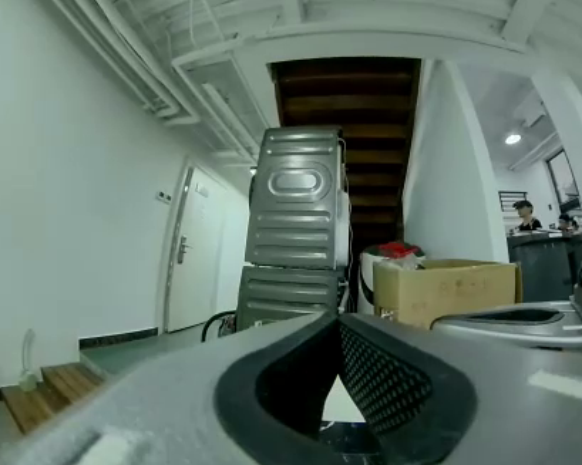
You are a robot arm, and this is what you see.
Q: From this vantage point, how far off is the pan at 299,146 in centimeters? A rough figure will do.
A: I can't see the pan here.
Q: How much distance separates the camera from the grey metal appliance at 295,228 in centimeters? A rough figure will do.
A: ~108 cm.
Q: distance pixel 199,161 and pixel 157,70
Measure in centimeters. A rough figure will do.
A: ~142 cm.
